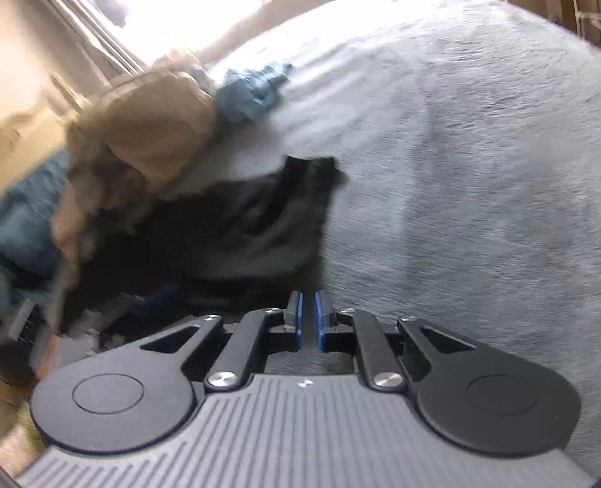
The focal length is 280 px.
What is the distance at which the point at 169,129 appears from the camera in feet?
1.33

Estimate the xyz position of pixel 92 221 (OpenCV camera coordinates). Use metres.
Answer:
(-0.452, -0.031, 0.469)

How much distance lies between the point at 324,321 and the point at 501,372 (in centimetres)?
6.1

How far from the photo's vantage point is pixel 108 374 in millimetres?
51

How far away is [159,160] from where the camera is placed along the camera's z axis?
0.42 metres

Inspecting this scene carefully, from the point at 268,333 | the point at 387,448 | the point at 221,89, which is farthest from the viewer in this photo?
the point at 221,89

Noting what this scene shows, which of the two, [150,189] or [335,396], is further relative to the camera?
[150,189]

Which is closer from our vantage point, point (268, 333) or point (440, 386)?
point (440, 386)

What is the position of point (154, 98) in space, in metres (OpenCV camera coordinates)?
(-0.240, -0.219, 0.359)

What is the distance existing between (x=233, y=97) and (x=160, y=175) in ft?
0.60

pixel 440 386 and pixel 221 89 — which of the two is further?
pixel 221 89

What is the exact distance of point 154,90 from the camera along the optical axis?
35.4 cm

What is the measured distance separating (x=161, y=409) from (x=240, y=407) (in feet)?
0.06

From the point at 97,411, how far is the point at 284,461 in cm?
4.1

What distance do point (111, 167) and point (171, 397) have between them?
55.4 cm

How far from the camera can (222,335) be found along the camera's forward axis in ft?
0.27

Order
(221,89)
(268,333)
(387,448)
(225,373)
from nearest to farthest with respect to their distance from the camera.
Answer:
(387,448), (225,373), (268,333), (221,89)

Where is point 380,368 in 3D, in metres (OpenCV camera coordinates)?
(0.019, 0.033, 0.062)

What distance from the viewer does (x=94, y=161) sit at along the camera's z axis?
1.376 feet

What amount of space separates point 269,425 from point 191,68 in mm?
527

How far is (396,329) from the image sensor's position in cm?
8.4

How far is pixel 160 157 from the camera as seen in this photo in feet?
1.39

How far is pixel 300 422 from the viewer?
0.151 feet
